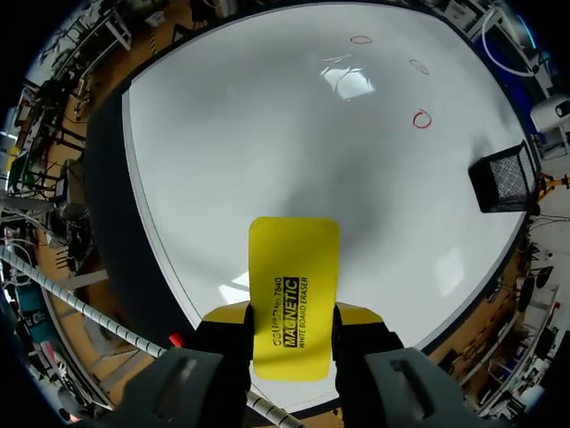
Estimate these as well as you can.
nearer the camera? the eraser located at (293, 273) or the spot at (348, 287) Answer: The eraser located at (293, 273) is closer.
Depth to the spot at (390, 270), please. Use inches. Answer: I'd estimate 6.9 in.
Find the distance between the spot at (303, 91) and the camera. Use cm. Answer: The depth is 19.0 cm.
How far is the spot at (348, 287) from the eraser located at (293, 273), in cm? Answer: 11.2 cm or so.
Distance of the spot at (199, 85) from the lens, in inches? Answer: Its depth is about 7.7 in.
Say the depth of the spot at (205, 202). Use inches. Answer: I'd estimate 7.3 in.
